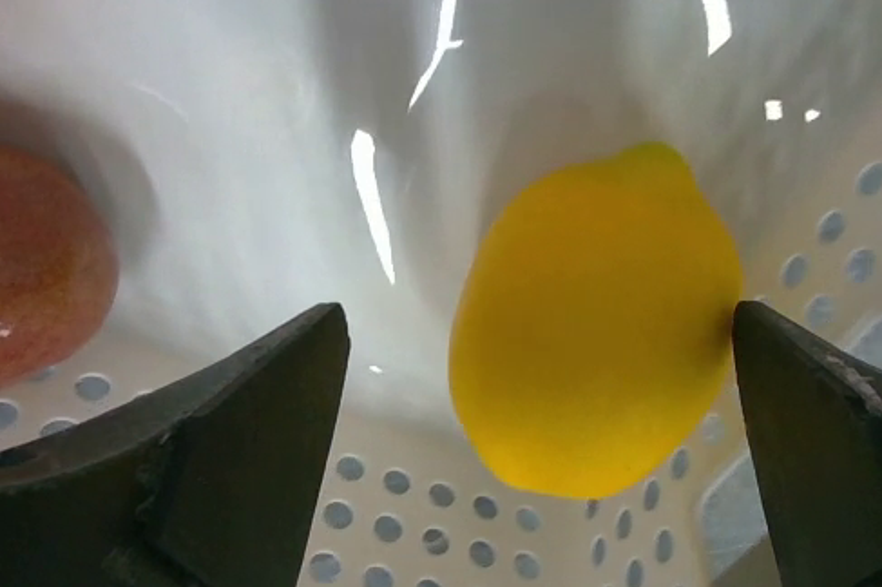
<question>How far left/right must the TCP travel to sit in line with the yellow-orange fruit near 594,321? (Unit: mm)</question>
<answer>Right by 12 millimetres.</answer>
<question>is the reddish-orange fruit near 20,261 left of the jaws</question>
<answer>Yep.</answer>
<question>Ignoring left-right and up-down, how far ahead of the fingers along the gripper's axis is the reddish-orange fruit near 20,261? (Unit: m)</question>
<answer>~0.011 metres.</answer>
